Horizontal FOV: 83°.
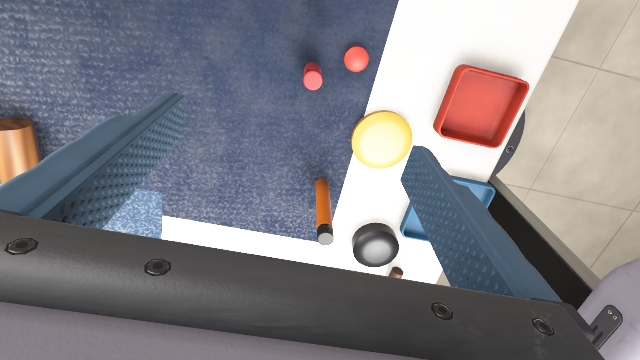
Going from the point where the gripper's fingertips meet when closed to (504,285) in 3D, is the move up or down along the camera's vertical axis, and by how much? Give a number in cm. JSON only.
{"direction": "down", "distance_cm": 5.5}

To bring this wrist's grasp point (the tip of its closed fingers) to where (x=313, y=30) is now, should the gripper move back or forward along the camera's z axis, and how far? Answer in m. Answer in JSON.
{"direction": "forward", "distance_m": 0.199}

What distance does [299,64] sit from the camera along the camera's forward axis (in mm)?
423

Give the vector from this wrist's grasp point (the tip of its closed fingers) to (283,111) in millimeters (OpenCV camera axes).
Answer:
(-34, -62, 242)

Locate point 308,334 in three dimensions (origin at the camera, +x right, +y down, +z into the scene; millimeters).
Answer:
(-2, 27, 64)

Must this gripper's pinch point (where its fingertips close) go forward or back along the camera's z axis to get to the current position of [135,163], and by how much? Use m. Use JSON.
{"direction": "back", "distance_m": 0.064}

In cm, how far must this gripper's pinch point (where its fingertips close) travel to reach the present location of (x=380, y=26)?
26.2

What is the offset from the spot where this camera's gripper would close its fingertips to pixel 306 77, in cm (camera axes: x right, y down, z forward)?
(-0.2, -8.4, 17.1)

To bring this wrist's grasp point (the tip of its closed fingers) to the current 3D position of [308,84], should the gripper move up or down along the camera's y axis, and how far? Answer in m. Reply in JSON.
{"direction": "up", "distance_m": 0.078}

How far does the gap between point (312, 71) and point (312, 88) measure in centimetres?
1.8

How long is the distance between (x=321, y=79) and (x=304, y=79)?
0.018 meters

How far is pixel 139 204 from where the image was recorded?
1.658 feet

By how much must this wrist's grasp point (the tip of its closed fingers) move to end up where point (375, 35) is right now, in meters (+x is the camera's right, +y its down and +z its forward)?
(0.075, -0.141, 0.204)

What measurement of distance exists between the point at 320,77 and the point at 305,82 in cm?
1.7

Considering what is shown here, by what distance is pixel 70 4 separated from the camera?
0.388 metres

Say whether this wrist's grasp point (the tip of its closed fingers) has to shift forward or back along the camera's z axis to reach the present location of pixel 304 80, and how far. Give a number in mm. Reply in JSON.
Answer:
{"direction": "forward", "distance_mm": 172}

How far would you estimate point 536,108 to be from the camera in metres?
1.206

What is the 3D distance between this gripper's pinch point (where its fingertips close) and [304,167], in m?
0.279

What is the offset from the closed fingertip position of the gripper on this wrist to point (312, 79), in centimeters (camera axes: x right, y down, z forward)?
(0.4, -8.3, 17.2)

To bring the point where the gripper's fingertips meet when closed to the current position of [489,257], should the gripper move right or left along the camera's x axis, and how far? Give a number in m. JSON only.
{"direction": "right", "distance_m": 0.069}
